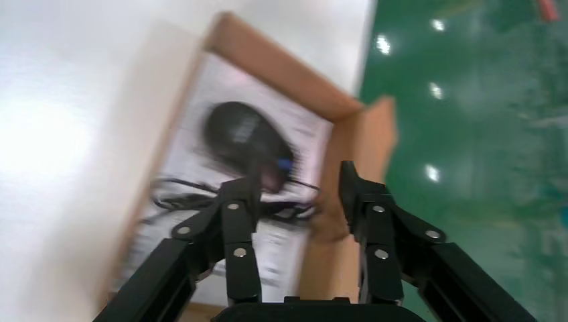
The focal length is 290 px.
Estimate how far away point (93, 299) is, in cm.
22.3
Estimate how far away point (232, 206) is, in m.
0.124
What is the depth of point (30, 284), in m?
0.206
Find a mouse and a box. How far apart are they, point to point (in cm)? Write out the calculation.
Mouse: pixel (243, 139), depth ≈ 29.5 cm
Box: pixel (308, 86), depth ≈ 32.2 cm
Difference across the image ≈ 9.0 cm
Depth difference = 32.2 − 29.5 = 2.7 cm
Total distance = √(difference across the image² + depth difference²) = √(9.0² + 2.7²) = 9.4 cm
